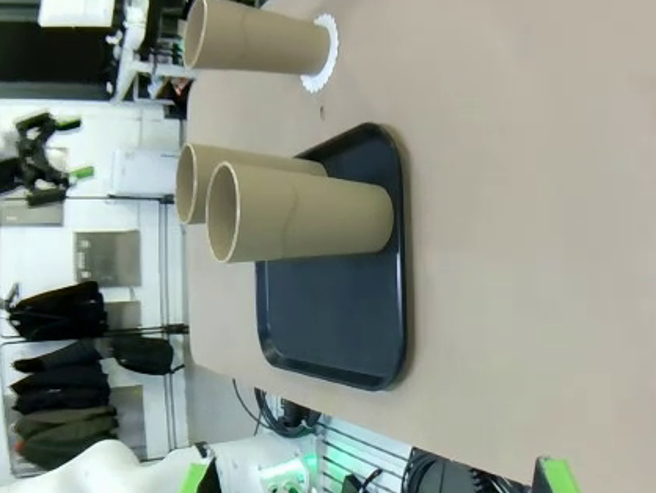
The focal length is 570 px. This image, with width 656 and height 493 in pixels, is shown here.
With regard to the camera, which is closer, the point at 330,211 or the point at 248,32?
the point at 330,211

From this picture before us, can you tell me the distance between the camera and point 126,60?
9.771 ft

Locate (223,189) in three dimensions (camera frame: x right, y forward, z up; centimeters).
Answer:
(-9.6, 51.3, 5.3)

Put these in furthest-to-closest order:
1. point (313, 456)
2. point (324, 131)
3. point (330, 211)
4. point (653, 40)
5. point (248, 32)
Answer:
point (313, 456), point (324, 131), point (248, 32), point (330, 211), point (653, 40)

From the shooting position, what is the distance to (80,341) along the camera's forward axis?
3758 mm

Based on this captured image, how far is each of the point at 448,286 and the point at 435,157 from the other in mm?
112

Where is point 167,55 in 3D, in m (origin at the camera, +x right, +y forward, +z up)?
(-0.898, 2.967, 1.076)

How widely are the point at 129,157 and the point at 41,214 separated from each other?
775 mm

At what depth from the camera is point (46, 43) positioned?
152.52 inches

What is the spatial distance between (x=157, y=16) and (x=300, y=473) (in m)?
2.651

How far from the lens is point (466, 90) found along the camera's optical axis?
448mm

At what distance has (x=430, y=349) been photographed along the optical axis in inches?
18.98

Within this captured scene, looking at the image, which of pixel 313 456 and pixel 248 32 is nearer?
pixel 248 32

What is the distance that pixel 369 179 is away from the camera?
0.570m

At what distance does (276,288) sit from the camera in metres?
0.760

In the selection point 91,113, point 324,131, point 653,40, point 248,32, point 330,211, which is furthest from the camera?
point 91,113

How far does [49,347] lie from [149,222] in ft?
3.959

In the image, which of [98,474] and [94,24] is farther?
[94,24]

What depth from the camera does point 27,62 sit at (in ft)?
12.503

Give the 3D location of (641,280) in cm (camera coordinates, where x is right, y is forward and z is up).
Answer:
(19.0, 30.7, -1.7)

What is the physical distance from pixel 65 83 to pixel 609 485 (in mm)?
4503

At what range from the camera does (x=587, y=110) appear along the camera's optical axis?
1.131 feet

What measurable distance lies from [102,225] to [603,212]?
4135mm
